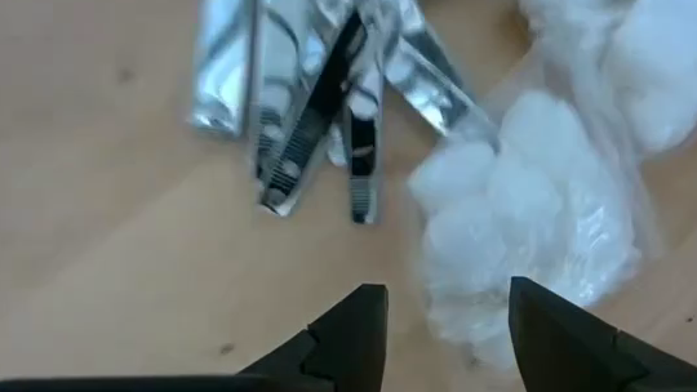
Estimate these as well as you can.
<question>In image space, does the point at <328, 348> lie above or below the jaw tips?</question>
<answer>below</answer>
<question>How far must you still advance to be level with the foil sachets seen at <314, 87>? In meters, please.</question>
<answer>about 0.050 meters</answer>
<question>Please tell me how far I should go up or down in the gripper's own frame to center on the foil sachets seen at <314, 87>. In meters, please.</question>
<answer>up: 0.049 meters</answer>
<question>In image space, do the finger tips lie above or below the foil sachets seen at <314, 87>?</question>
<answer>below</answer>
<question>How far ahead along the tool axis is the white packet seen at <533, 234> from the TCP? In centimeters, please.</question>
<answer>about 2.9 centimeters</answer>
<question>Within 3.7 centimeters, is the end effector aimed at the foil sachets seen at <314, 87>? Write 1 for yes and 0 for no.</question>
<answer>0</answer>
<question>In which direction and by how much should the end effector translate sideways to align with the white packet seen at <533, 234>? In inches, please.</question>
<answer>right: 1.2 inches</answer>
